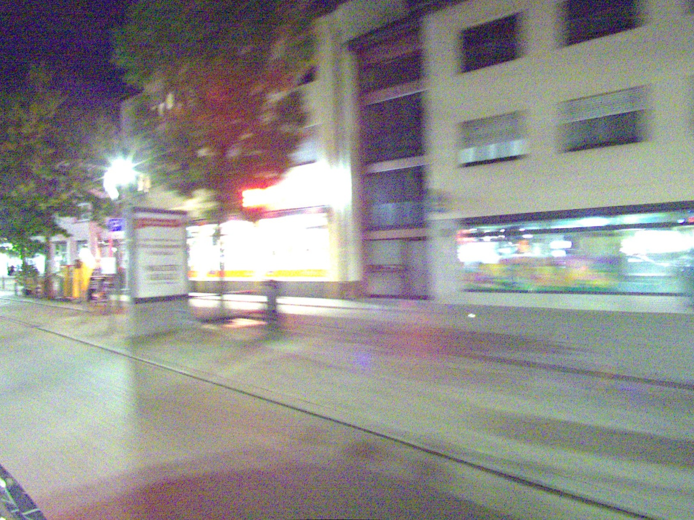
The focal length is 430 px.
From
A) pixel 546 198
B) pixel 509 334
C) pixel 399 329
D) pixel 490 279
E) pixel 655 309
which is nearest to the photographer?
pixel 509 334

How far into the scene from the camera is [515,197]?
12346mm

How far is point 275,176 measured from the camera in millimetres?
10798

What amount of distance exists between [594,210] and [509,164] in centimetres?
254

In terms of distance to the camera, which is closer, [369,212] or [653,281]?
[653,281]

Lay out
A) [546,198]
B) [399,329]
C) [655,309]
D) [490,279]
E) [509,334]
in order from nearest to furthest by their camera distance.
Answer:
1. [509,334]
2. [399,329]
3. [655,309]
4. [546,198]
5. [490,279]

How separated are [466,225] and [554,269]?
2.70 metres

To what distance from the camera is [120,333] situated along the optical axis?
30.7 feet

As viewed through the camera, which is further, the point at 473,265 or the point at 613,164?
the point at 473,265

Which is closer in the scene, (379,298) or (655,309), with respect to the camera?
(655,309)

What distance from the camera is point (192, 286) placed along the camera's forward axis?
31.6ft

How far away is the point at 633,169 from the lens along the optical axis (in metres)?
10.8

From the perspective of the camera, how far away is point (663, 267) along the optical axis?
1061 cm

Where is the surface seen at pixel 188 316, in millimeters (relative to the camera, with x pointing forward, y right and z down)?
(7827, -2890, 1001)

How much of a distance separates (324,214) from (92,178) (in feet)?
33.6

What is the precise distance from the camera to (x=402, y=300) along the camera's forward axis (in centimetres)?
1527

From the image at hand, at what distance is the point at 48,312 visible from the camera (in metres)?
14.4

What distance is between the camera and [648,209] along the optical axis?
1062 centimetres

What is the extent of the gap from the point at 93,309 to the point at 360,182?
1039 centimetres

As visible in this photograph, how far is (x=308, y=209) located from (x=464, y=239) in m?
5.99

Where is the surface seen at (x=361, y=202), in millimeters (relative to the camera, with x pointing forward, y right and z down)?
(15973, 529, -2080)

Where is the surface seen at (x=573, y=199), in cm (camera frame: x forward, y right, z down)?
(1154, 598, -156)

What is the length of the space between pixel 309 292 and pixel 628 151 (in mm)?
10859
